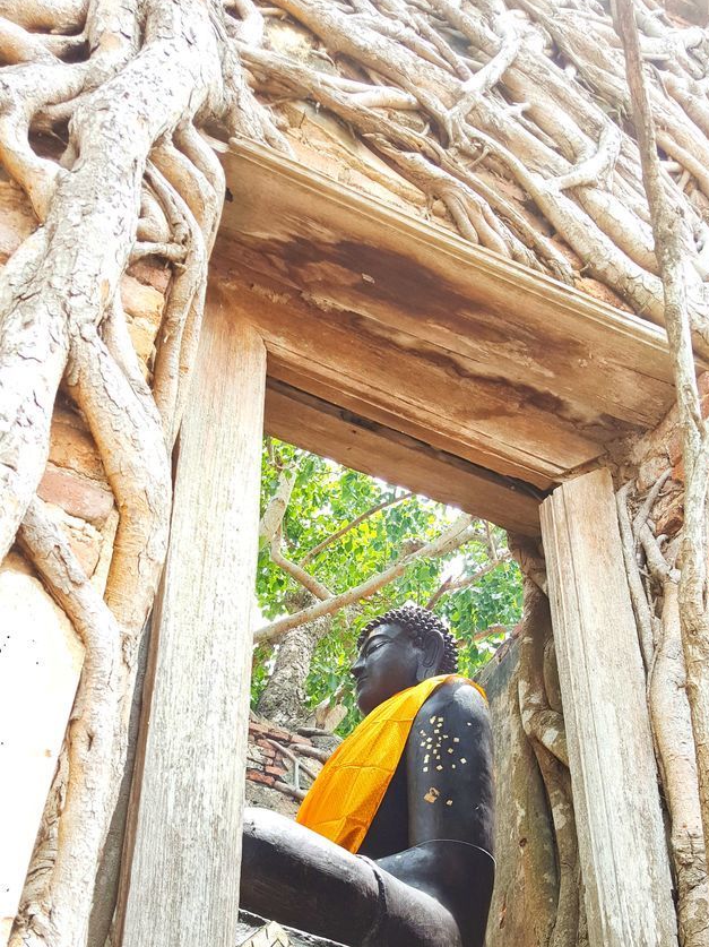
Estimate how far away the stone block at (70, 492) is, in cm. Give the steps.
Edges: (41, 480), (111, 510)
Real size ≈ 10.4 cm
Apparent size = √((111 − 41)² + (510 − 480)²) = 76 px
Focal length ≈ 1300 px
Distance from the camera = focal length × real size / apparent size = 1300 × 10.4 / 76 = 177.9 cm
